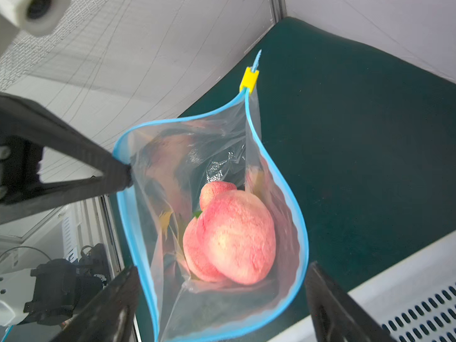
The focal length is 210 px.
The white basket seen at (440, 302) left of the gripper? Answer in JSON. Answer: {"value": false}
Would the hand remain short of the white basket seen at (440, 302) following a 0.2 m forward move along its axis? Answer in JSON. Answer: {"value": false}
